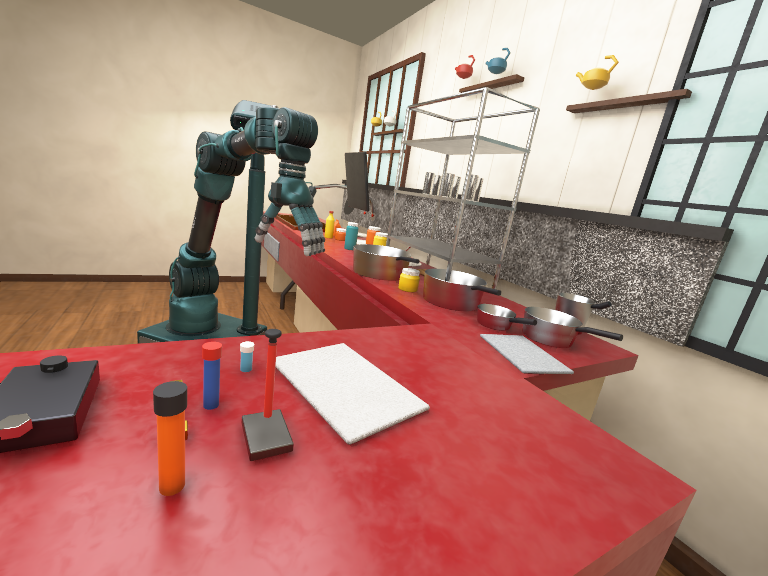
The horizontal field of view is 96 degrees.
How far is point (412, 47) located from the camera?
331.1 centimetres

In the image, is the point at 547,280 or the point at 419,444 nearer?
the point at 419,444

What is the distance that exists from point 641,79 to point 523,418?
1.797 meters

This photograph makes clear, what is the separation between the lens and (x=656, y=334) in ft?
5.095

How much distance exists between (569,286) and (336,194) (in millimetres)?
3437

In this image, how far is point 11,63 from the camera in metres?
2.961

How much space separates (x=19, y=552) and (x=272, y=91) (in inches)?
174.46

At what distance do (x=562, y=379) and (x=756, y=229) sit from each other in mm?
1006

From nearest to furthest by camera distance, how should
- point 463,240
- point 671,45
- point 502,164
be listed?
1. point 671,45
2. point 502,164
3. point 463,240

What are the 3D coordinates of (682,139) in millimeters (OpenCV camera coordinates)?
(1281, -637, 1496)

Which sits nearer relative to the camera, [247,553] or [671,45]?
[247,553]

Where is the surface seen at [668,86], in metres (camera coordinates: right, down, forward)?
(1.276, -0.904, 1.564)

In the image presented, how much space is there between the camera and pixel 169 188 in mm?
3757

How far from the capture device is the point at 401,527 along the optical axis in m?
0.486

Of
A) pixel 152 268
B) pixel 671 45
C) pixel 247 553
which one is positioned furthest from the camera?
pixel 152 268

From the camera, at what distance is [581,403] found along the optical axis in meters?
1.303

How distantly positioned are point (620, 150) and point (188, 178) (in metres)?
3.943

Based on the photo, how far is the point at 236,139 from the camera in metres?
0.876

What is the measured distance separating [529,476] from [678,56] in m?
1.933

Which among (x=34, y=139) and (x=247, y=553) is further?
(x=34, y=139)

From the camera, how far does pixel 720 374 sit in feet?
4.685

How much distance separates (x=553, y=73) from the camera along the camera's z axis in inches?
80.72

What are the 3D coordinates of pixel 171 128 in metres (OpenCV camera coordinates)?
(-2.199, -1.650, 3.608)
